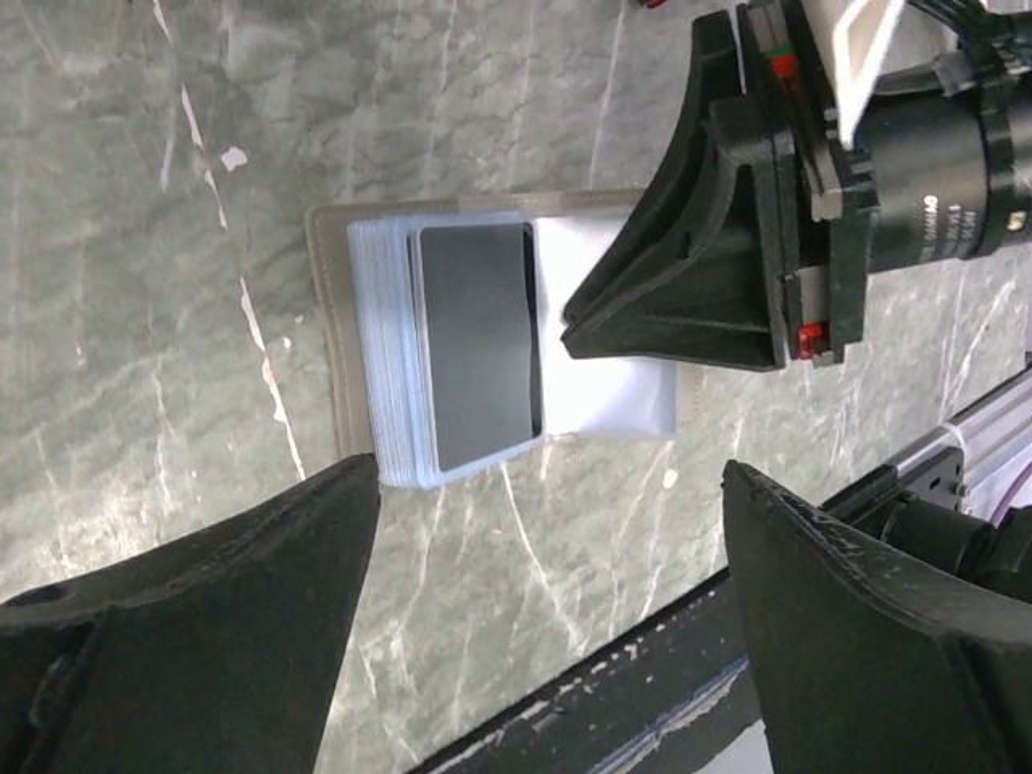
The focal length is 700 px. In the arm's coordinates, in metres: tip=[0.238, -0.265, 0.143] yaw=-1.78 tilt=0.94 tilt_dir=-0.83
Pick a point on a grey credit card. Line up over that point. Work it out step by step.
Grey credit card: pixel (476, 258)
Where the gripper would land: (338, 390)
Offset right in the image ≈ 0.043 m
Offset up in the image ≈ 0.047 m
Image right, in the arm's axes = (cos(yaw), sin(yaw)) = (cos(-1.78), sin(-1.78)) = (-0.208, -0.978)
Image up, in the arm's axes = (-sin(yaw), cos(yaw)) = (0.978, -0.208)
Move = offset right × image right + offset up × image up = 0.043 × (-0.208, -0.978) + 0.047 × (0.978, -0.208) = (0.037, -0.052) m
New position = tip + move = (0.238, -0.265) + (0.037, -0.052) = (0.275, -0.317) m
Length of the move = √(0.037² + (-0.052)²) = 0.064 m
Lined up to begin with (within 0.02 m)? 0.064 ≥ 0.02, so no
